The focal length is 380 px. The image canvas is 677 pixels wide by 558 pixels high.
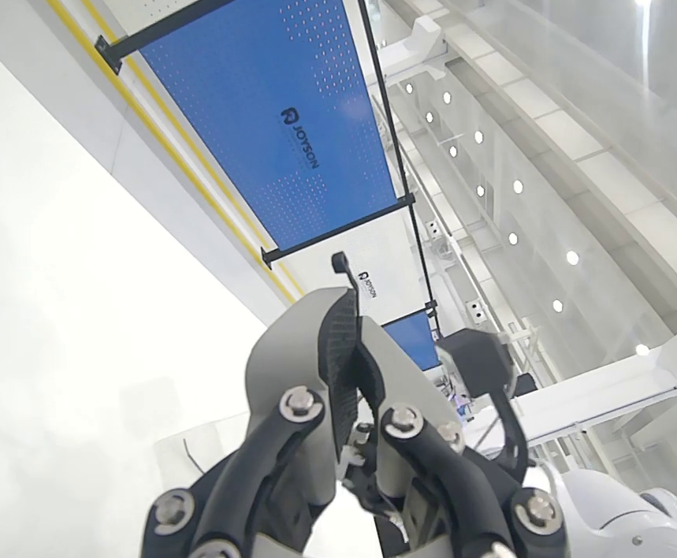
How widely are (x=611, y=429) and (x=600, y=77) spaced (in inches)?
181.02

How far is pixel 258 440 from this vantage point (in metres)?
0.079

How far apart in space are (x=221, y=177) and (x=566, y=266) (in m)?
4.606

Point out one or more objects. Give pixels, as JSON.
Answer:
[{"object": "zip tie", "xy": [340, 267]}]

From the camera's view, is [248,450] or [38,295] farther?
[38,295]

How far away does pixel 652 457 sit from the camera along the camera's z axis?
14.489 feet

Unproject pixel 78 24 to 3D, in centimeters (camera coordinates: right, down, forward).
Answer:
(-95.1, -92.7, 143.4)

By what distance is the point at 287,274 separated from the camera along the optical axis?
3014 millimetres

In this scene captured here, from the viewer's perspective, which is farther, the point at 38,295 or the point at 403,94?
the point at 403,94

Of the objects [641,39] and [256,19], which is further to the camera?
[641,39]

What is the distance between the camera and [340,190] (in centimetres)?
242.1

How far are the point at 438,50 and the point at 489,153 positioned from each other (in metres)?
1.683

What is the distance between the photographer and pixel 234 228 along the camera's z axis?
97.37 inches

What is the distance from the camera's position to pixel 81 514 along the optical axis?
0.205m

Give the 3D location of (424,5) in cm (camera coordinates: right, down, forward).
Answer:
(132.0, -422.7, 606.4)

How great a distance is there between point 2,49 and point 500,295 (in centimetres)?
594.4

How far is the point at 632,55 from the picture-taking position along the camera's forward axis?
3.547 meters

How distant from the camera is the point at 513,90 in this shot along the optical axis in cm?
502.7
